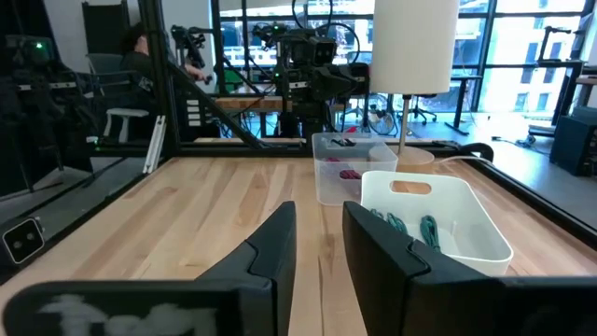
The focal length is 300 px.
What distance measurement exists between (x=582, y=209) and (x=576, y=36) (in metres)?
2.873

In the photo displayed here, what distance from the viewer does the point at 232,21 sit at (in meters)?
3.787

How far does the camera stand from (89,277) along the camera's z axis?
1.162 ft

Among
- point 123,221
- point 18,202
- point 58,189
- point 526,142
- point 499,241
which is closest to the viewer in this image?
point 499,241

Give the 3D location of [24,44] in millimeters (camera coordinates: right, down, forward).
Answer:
(-603, -272, 669)

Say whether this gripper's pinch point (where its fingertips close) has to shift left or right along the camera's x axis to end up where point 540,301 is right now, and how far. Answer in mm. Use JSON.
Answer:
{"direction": "right", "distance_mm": 17}

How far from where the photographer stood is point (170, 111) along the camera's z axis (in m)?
0.743

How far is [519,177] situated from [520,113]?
2.074 m

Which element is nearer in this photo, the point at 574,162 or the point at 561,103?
the point at 574,162

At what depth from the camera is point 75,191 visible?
8.725ft

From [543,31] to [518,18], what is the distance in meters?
0.363

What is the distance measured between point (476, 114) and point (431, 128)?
3.135ft

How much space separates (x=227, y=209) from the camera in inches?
20.21

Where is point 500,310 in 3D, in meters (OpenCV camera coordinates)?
(0.025, 0.017, 0.037)

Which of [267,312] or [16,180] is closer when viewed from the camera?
[267,312]

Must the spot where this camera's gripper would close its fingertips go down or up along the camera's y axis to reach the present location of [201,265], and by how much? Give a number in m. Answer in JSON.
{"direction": "down", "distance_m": 0.103}

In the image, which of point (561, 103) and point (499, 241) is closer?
point (499, 241)

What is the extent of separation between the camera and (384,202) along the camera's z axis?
430 mm

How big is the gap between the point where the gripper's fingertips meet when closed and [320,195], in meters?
0.419

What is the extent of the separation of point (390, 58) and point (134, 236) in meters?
0.532

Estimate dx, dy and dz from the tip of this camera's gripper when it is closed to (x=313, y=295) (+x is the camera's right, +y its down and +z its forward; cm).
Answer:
(0.8, 12.0, 22.0)

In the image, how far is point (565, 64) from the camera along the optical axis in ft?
12.448

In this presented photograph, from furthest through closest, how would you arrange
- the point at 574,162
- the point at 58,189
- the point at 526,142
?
the point at 526,142
the point at 574,162
the point at 58,189

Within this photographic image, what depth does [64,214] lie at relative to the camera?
228.4 cm

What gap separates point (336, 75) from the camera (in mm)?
579

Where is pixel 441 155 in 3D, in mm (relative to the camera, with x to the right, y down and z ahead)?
(358, -29, 749)

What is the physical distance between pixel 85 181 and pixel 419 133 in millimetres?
3726
